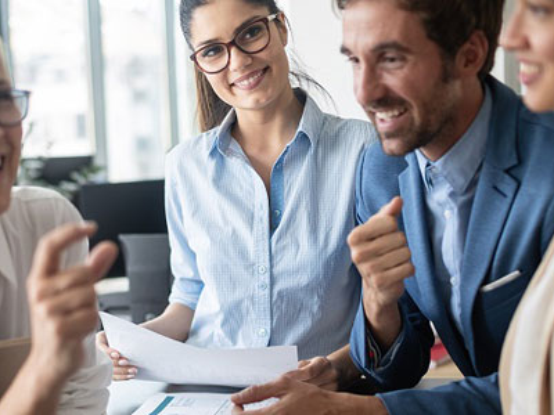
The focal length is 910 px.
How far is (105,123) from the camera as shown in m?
8.45

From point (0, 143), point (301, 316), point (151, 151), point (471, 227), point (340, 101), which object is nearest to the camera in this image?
point (0, 143)

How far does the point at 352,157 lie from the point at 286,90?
244 millimetres

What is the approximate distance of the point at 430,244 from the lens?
172 cm

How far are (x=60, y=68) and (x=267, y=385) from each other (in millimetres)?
7078

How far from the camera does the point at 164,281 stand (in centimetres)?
428

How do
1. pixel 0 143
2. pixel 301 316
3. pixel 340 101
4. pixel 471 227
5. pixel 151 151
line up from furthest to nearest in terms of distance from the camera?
1. pixel 151 151
2. pixel 340 101
3. pixel 301 316
4. pixel 471 227
5. pixel 0 143

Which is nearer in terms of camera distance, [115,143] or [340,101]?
[340,101]

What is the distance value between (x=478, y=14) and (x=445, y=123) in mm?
215

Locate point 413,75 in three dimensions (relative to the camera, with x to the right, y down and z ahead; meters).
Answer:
(0.23, -0.23, 1.60)

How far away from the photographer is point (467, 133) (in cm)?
164

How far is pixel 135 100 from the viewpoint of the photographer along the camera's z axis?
30.2 feet

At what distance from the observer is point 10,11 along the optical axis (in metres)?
7.47

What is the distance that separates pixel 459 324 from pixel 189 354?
1.65 ft

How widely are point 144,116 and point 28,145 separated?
3.05 meters

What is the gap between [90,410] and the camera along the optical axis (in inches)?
59.5

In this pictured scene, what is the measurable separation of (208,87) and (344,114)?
8.20 feet

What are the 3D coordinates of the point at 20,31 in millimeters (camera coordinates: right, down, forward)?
(-2178, -1499, 7617)

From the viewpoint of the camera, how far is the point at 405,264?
1.48 meters

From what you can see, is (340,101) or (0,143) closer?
(0,143)

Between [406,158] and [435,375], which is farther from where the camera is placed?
[435,375]

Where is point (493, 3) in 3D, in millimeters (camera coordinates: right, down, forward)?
(397, -376, 1718)

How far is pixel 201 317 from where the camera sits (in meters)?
2.20
